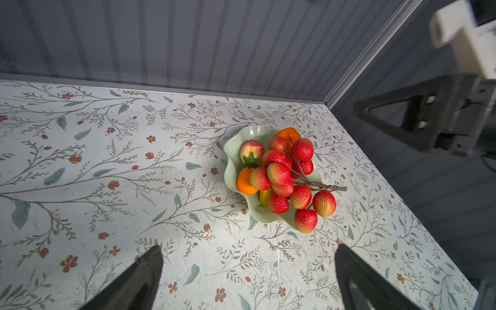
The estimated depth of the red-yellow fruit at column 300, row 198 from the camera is 28.9 centimeters.
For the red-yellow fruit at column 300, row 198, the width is 3.6 centimeters.
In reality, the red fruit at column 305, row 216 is 3.5 centimeters wide.
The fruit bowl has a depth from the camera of 41.5 centimeters.
